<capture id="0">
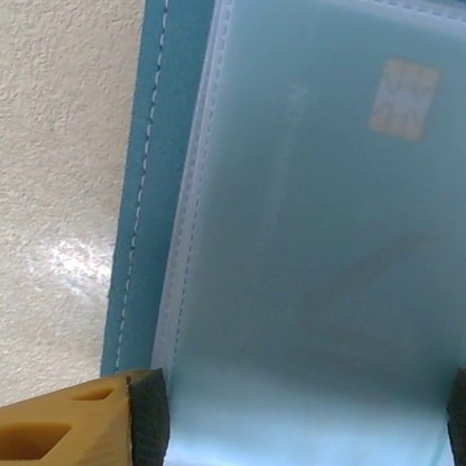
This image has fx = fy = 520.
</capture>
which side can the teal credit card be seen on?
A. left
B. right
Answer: B. right
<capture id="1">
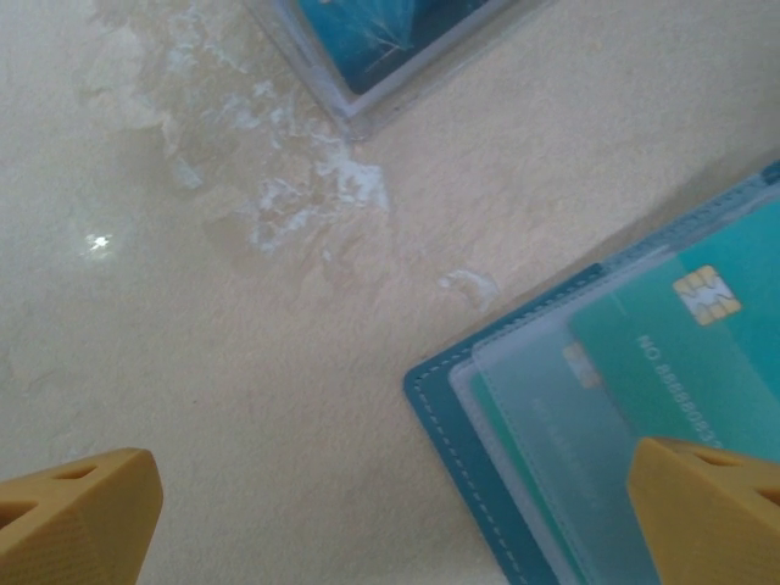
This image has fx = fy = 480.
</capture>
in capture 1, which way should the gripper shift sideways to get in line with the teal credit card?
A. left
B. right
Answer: B. right
